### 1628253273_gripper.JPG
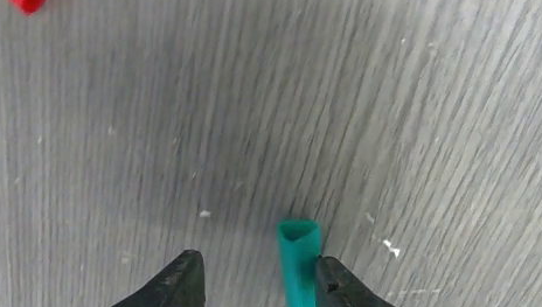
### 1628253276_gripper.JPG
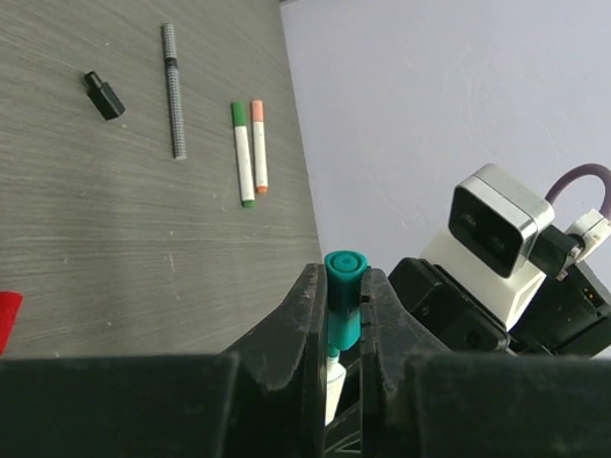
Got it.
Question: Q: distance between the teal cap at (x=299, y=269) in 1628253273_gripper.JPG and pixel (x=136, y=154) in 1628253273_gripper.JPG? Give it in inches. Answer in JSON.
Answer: {"value_in": 2}

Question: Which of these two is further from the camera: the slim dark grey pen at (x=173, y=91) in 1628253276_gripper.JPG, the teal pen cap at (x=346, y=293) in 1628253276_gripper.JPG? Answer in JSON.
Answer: {"value": "slim dark grey pen"}

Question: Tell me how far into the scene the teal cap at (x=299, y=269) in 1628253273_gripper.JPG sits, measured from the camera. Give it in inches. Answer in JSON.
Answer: {"value_in": 6}

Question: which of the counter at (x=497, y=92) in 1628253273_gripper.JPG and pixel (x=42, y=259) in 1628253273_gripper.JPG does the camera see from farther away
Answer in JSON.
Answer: {"value": "pixel (x=42, y=259) in 1628253273_gripper.JPG"}

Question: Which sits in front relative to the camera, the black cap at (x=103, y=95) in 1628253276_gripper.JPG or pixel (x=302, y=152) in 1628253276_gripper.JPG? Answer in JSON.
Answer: {"value": "black cap at (x=103, y=95) in 1628253276_gripper.JPG"}

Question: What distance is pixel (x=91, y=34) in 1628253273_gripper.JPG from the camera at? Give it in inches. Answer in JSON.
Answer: {"value_in": 5}

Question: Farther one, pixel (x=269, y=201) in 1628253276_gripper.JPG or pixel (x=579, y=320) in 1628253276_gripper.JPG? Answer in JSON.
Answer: {"value": "pixel (x=269, y=201) in 1628253276_gripper.JPG"}

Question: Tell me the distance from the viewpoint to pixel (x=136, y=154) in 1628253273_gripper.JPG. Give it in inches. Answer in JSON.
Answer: {"value_in": 6}

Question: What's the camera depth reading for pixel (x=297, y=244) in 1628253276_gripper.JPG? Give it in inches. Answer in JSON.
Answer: {"value_in": 27}

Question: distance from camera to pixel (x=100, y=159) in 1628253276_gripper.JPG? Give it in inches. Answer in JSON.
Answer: {"value_in": 14}

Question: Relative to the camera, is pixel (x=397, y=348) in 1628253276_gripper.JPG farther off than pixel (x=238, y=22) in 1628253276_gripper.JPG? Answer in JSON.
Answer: {"value": false}

